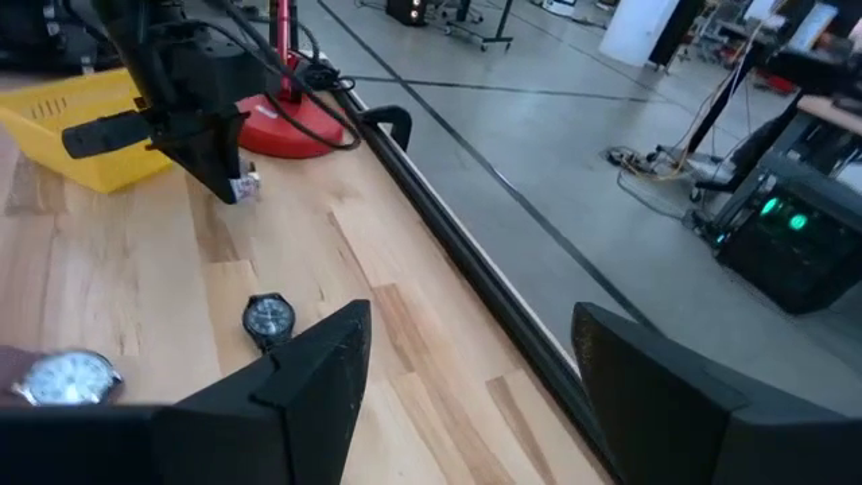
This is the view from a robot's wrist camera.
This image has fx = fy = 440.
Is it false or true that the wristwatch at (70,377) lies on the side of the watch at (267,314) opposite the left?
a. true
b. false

b.

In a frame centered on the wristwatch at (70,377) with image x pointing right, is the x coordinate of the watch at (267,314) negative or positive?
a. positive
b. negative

a.

